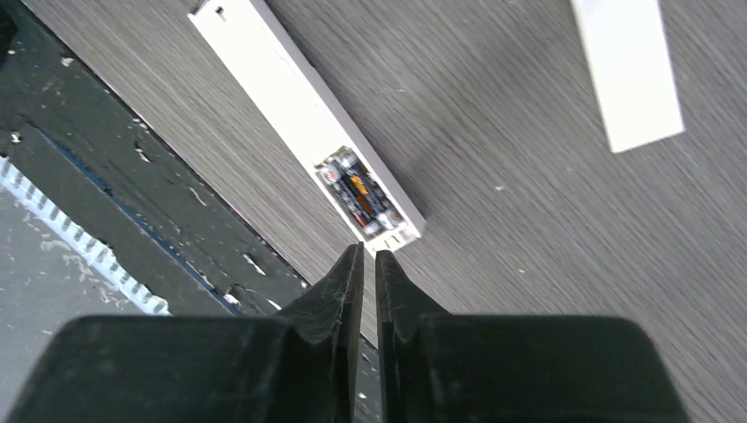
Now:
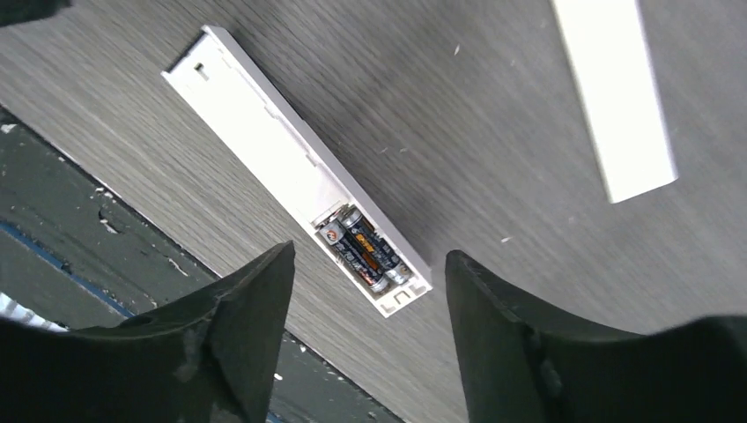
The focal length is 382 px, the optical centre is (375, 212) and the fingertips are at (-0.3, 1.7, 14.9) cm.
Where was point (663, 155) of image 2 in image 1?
[670, 103]
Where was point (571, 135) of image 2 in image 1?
[571, 77]
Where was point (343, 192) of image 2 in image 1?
[341, 134]
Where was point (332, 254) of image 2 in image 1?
[329, 193]
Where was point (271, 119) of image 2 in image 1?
[278, 58]
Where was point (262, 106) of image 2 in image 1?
[269, 44]
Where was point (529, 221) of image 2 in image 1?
[525, 170]
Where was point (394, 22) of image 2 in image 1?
out of view
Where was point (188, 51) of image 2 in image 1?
out of view
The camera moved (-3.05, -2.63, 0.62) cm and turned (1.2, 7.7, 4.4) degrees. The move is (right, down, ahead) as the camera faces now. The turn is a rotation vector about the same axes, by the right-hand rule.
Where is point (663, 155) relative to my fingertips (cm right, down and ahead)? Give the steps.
Same point in image 1: (670, 103)
Lens distortion: small
Without the rotation = (670, 103) rotated by (-1.2, -7.7, -4.4) degrees = (586, 102)
Disparity in x = 586 − 663 = -77 px
Pixels from centre = 586 − 375 = 211 px
Depth = (focal length × move right − pixels from centre × move ahead) ÷ disparity = (382 × (-3.05) − 211 × 0.62) ÷ (-77) = (-1165.1 − 130.82) ÷ (-77) = -1295.92 ÷ (-77) = 16.8 cm
Right of the camera ≈ 12.8 cm
Down from the camera ≈ -2.6 cm
Offset = (right, down, depth) − fingertips = (12.8, -2.6, 16.8) − (-0.3, 1.7, 14.9) = (13.1, -4.3, 1.9) cm
Would the fingertips close on that exact spot? no
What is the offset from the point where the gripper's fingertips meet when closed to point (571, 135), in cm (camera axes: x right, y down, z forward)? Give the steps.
Same point in image 1: (571, 77)
Lens distortion: small
Without the rotation = (571, 77) rotated by (-1.2, -7.7, -4.4) degrees = (499, 81)
Disparity in x = 499 − 571 = -72 px
Pixels from centre = 499 − 375 = 124 px
Depth = (focal length × move right − pixels from centre × move ahead) ÷ disparity = (382 × (-3.05) − 124 × 0.62) ÷ (-72) = (-1165.1 − 76.88) ÷ (-72) = -1241.98 ÷ (-72) = 17.2 cm
Right of the camera = (x − centre x) × depth ÷ focal length = (571 − 375) × 17.2 ÷ 382 = 8.8 cm
Down from the camera = (y − centre y) × depth ÷ focal length = (135 − 212) × 17.2 ÷ 382 = -3.5 cm
Offset = (right, down, depth) − fingertips = (8.8, -3.5, 17.2) − (-0.3, 1.7, 14.9) = (9.1, -5.2, 2.3) cm
Would the fingertips close on that exact spot? no
